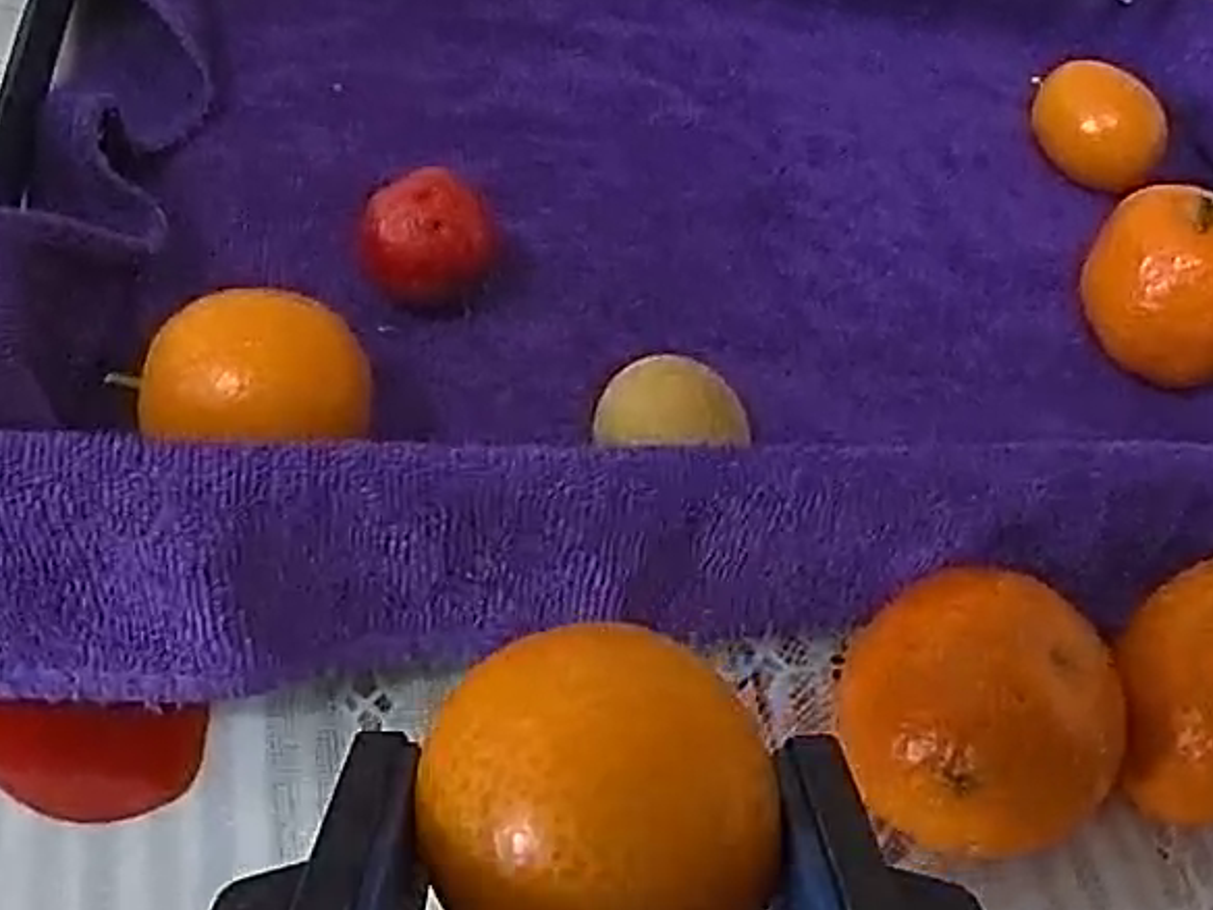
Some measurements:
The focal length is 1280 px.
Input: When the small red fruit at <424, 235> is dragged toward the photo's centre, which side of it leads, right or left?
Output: right
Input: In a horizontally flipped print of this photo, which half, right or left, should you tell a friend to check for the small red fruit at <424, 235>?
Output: right
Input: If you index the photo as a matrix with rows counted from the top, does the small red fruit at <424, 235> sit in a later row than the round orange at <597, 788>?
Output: no
